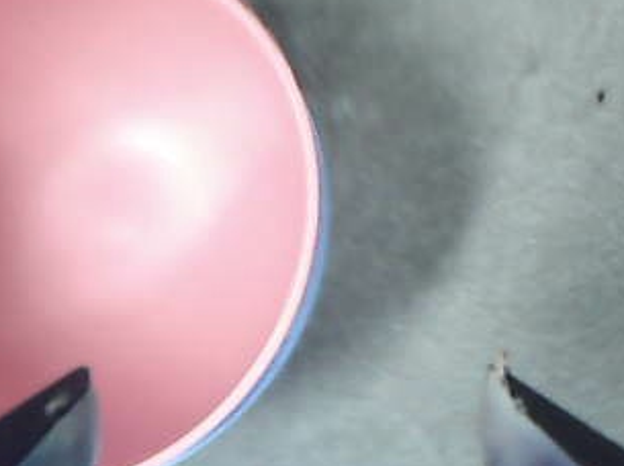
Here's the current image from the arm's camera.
[request] Camera distance of the red bowl at column 41, row 195?
[reply] 312 mm
[request] Camera distance of the point at column 528, row 362?
[reply] 295 mm
[request] Camera distance of the point at column 426, row 9?
[reply] 320 mm
